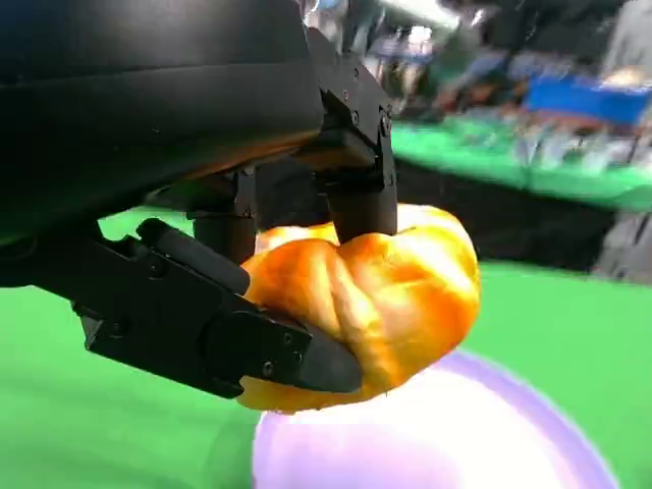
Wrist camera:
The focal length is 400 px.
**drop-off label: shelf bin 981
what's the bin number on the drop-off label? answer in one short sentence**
the bin number is 981.

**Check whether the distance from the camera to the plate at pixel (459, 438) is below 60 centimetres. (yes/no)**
yes

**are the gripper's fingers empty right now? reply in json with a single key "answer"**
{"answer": "no"}

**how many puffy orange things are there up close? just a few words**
just one

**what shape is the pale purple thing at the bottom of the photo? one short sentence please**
it looks round, though part of it is cut off by the edge of the photo.

